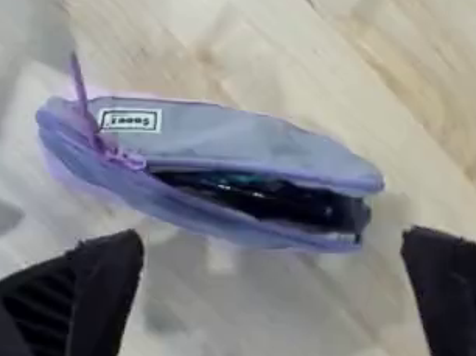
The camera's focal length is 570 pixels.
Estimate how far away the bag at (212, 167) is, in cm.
36.0
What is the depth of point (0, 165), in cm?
39.8
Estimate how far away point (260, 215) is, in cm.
35.4
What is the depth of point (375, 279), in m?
0.433
